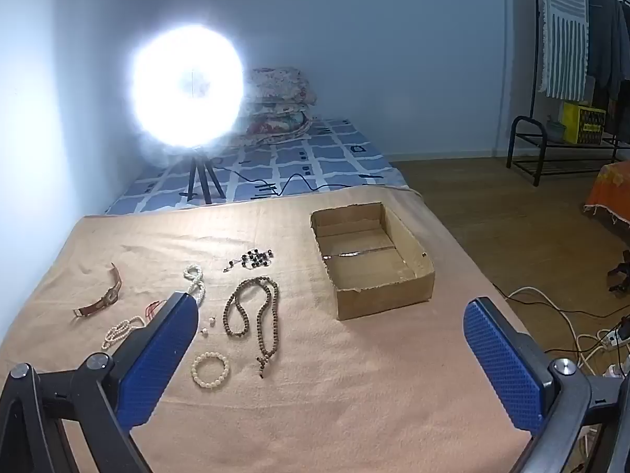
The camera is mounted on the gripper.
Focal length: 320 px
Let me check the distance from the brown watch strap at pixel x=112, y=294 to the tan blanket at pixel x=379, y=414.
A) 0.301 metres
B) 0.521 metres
B
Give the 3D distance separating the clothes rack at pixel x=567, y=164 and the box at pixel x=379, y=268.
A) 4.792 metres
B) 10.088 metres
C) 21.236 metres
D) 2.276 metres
D
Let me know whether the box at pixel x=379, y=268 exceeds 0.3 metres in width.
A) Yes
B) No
B
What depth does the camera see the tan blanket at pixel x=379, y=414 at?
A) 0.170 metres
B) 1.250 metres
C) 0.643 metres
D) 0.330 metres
D
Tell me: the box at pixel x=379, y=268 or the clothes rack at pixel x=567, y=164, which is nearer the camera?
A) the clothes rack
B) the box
B
